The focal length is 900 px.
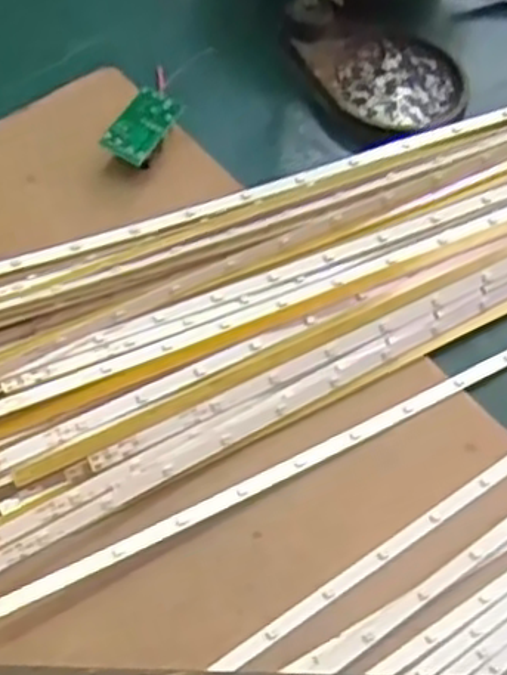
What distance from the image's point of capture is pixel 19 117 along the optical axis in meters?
0.400

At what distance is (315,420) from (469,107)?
0.185m

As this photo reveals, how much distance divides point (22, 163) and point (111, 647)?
0.211 m

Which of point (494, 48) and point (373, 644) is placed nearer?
point (373, 644)

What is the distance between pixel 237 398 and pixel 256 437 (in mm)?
16

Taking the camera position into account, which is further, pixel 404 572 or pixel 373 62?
pixel 373 62

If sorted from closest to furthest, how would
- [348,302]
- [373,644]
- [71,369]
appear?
[373,644]
[71,369]
[348,302]

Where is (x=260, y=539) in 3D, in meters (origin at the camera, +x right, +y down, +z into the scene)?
(0.003, 0.071, 0.314)

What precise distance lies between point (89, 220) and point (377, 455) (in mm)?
152

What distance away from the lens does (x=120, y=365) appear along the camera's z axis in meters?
0.330

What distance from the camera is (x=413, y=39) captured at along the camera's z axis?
0.466 m

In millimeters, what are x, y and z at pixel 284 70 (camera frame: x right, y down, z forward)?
(12, -118, 444)

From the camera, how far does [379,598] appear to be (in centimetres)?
30.5

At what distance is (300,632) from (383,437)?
0.085 meters

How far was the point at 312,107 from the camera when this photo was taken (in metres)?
0.434

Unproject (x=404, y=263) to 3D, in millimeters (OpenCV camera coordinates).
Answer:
(59, -27, 380)

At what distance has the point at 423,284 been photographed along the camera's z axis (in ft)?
1.227

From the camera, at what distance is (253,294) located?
36.5 cm

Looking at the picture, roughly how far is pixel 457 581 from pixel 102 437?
0.436ft

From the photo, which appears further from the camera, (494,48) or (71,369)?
(494,48)

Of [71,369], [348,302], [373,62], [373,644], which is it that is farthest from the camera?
[373,62]

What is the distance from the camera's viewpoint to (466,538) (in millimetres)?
322

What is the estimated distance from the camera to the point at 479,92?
450mm
